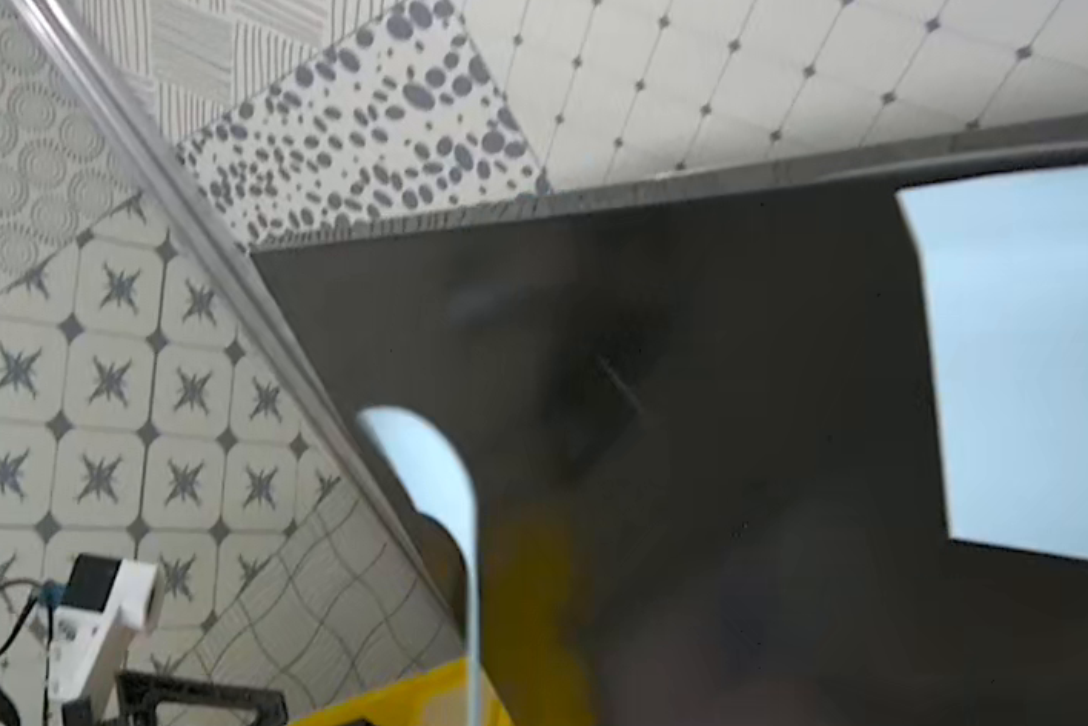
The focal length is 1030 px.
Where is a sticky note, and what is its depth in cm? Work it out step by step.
Position in the image: (1050, 248)
Opposite edges: (1033, 173), (1072, 555)
Apparent size = sqrt((1072 - 1033)^2 + (555 - 173)^2) = 384 px
Physical size ≈ 8.3 cm
Distance = focal length * physical size / apparent size = 1030 * 8.3 / 384 = 22.3 cm
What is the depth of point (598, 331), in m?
0.341
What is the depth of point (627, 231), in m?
0.303
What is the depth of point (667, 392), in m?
0.331
